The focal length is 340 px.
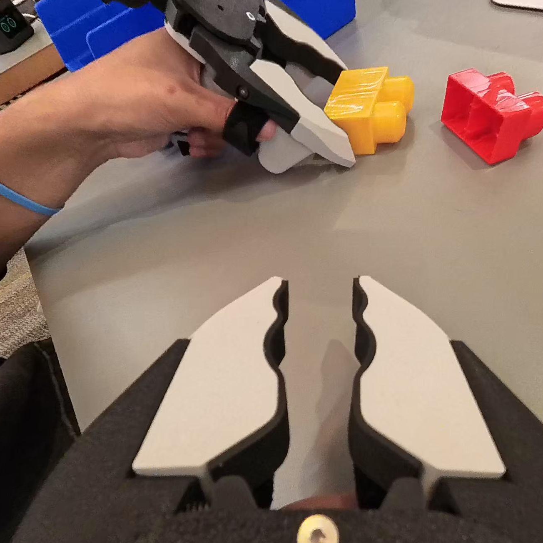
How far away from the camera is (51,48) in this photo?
647mm

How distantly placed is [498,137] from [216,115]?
18.4cm

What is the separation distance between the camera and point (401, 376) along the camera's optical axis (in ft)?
0.247

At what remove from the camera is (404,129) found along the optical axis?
24.7cm

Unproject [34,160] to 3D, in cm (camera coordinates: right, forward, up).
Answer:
(-16.6, 28.4, 7.7)

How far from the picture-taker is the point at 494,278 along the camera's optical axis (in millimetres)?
166

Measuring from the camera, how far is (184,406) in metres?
0.075

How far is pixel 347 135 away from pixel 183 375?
220 mm

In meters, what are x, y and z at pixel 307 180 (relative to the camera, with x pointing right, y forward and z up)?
(0.031, 0.272, 0.070)

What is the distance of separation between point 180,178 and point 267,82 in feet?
0.465

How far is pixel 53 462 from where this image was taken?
241 millimetres

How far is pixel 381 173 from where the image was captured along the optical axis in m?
0.245

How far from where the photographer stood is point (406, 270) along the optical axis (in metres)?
0.191

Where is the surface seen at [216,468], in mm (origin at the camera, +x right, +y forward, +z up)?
(-10, 61, -37)

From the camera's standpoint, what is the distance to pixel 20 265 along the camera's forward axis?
1.845 meters
